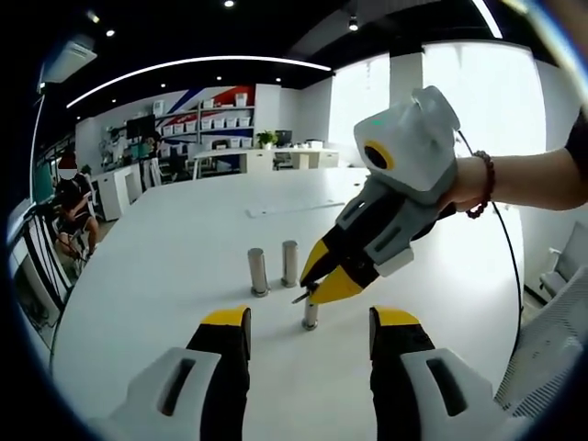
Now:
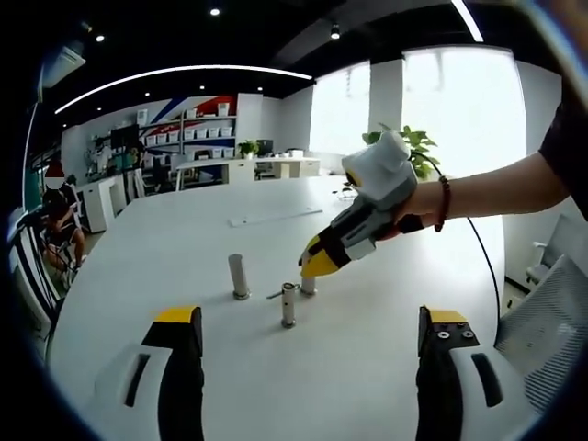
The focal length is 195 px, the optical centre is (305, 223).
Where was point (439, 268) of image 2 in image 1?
[461, 270]
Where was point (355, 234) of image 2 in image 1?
moved
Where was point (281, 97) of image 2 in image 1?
[300, 88]
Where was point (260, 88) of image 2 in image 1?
[278, 79]
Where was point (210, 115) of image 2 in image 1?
[228, 105]
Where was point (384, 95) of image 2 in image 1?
[404, 88]
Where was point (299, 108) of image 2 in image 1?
[318, 100]
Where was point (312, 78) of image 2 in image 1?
[331, 70]
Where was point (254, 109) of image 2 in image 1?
[272, 100]
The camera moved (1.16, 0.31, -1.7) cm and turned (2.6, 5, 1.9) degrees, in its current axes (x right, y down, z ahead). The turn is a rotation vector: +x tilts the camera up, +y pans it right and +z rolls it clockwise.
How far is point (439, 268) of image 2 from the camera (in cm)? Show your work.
Same point in image 1: (461, 270)
Lens distortion: too large to triangulate
Estimated depth ≈ 33.1 cm
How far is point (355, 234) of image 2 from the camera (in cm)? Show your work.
Same point in image 1: it moved, so can't triangulate
Estimated depth ≈ 22.0 cm
